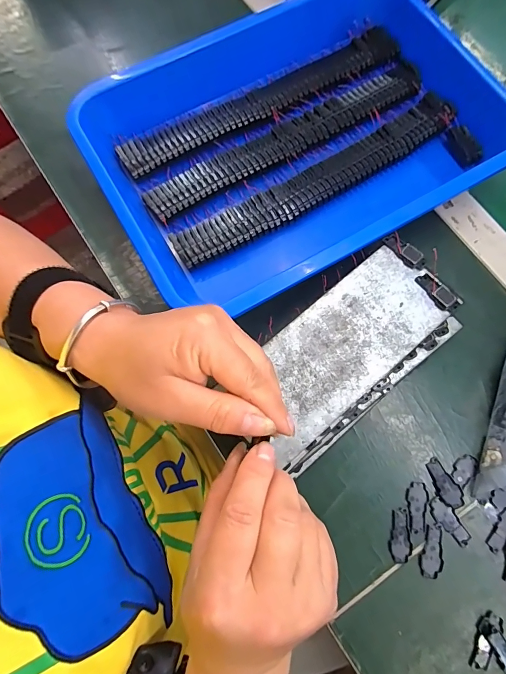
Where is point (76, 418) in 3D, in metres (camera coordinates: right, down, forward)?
(-0.110, 0.053, 0.241)

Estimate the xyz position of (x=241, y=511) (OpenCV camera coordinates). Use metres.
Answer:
(-0.004, 0.082, 0.167)

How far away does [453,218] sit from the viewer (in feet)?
1.15

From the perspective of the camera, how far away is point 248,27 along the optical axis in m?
0.39

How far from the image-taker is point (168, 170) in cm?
38.0

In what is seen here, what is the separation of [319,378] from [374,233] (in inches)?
5.12

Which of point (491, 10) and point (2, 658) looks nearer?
point (2, 658)

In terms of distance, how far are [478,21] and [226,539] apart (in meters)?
0.61

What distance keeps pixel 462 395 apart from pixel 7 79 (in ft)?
1.88

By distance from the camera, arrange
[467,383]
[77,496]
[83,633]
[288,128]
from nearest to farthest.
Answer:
1. [83,633]
2. [77,496]
3. [467,383]
4. [288,128]

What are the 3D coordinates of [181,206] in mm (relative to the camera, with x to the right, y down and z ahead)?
(-64, -119, 360)

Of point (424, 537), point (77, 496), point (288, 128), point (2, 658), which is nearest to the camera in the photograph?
point (2, 658)

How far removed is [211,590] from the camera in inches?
6.10

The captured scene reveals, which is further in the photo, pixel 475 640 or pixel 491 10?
pixel 491 10

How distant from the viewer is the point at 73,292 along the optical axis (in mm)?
246

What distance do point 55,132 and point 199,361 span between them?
14.13 inches

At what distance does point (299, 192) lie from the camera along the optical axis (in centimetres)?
35.3

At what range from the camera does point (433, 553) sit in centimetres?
26.2

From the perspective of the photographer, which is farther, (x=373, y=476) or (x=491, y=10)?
(x=491, y=10)

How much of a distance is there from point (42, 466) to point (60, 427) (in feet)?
0.08

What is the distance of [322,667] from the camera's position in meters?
0.42

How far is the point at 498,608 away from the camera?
0.807 feet

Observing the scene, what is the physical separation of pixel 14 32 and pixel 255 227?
0.38 meters
